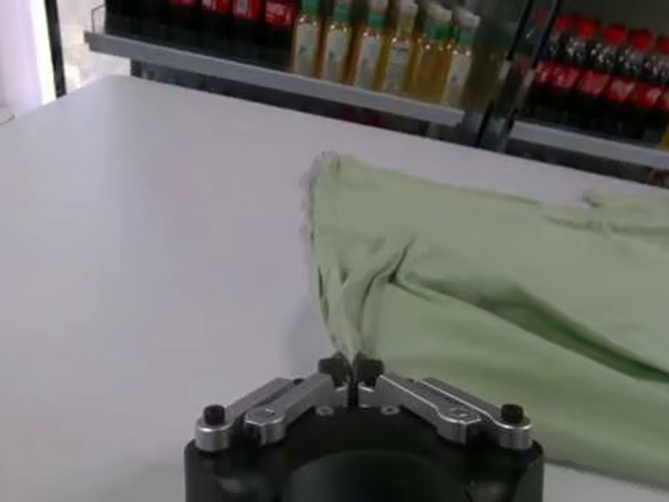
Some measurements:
Measure the cloth @ [538, 302] to pixel [454, 175], straight line.
[A] 23.6cm [B] 14.9cm
[A]
Is pixel [60, 364] farther from the camera than the cloth @ [538, 302]?
[A] Yes [B] No
[B]
Pixel [205, 86] and pixel [150, 161]: distance?
[A] 178.2cm [B] 94.1cm [C] 49.7cm [D] 337.5cm
[B]
